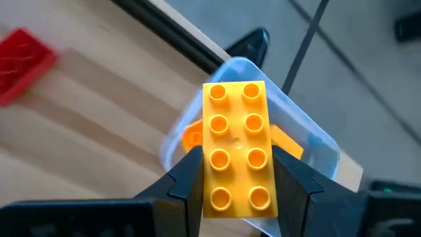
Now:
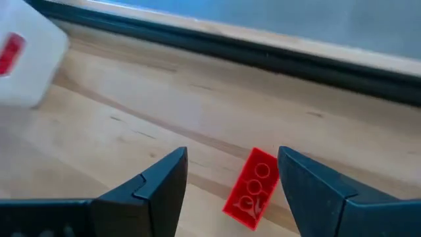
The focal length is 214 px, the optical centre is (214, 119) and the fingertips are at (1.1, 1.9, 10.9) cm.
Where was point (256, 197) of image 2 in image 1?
[7, 75]
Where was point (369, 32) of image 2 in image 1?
out of view
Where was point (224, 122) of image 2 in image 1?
out of view
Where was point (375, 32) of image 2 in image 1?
out of view
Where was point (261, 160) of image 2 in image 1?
[26, 42]
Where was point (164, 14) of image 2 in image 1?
out of view
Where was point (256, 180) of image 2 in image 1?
[12, 59]
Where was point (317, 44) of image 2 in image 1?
out of view
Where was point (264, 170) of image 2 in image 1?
[27, 52]
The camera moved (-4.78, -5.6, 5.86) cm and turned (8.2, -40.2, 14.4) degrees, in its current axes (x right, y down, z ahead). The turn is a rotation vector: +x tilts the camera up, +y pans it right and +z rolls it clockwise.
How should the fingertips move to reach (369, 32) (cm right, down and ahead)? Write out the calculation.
Match in image 1: out of view, so can't triangulate
Depth by eye ≈ 20.9 cm
Right of the camera ≈ 15.3 cm
Down from the camera ≈ -8.6 cm
From the fingertips = (right, down, depth) − fingertips = (15.3, -8.6, 20.9) − (1.1, 1.9, 10.9) = (14.2, -10.5, 10.0) cm
Between the fingers? no
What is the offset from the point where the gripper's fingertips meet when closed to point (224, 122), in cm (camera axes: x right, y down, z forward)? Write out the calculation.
Match in image 1: out of view, so can't triangulate
Depth by eye ≈ 23.5 cm
Right of the camera = (x − centre x) × depth ÷ focal length = (224 − 214) × 23.5 ÷ 214 = 1.1 cm
Down from the camera = (y − centre y) × depth ÷ focal length = (122 − 119) × 23.5 ÷ 214 = 0.3 cm
From the fingertips = (right, down, depth) − fingertips = (1.1, 0.3, 23.5) − (1.1, 1.9, 10.9) = (0.0, -1.6, 12.6) cm
Between the fingers? no
